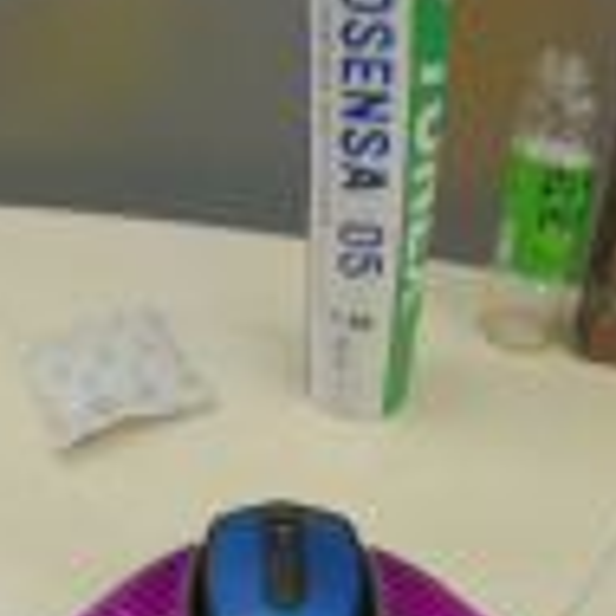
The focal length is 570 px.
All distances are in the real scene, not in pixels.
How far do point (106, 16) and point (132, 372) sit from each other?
492 mm

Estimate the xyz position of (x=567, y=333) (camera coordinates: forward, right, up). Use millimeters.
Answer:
(415, 205, -18)

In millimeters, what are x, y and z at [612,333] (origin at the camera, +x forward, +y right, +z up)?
(367, 220, -16)

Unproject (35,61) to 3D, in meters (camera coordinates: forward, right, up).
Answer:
(0.655, -0.363, 0.342)

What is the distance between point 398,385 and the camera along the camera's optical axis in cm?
33.4

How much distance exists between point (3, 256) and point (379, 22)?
47.5 cm

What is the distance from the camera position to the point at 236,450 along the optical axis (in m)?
0.318

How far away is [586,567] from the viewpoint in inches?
9.55

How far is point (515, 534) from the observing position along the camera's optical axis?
264 millimetres

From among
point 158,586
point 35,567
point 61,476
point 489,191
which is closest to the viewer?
point 158,586

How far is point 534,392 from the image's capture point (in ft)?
1.177

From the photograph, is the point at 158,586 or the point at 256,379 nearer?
the point at 158,586

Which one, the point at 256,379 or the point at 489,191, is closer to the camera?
the point at 256,379

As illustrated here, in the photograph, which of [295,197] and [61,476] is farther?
[295,197]

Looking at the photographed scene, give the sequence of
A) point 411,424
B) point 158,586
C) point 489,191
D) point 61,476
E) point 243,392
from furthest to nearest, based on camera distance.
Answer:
point 489,191, point 243,392, point 411,424, point 61,476, point 158,586

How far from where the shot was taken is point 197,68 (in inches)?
23.67

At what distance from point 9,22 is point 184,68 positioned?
0.292 metres

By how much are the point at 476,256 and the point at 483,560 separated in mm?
414

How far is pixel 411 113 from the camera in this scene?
0.243 metres

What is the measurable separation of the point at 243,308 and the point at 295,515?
1.053ft

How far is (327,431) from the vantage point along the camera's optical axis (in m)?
0.331

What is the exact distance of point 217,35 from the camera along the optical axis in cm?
57.3

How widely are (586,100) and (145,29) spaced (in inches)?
19.69
